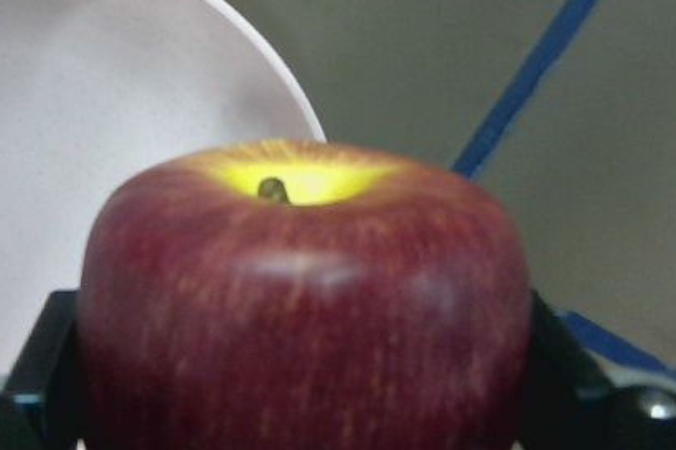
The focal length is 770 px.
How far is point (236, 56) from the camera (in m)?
0.209
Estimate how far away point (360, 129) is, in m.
0.249
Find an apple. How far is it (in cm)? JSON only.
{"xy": [305, 312], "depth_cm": 10.4}
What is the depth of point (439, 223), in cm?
11.7
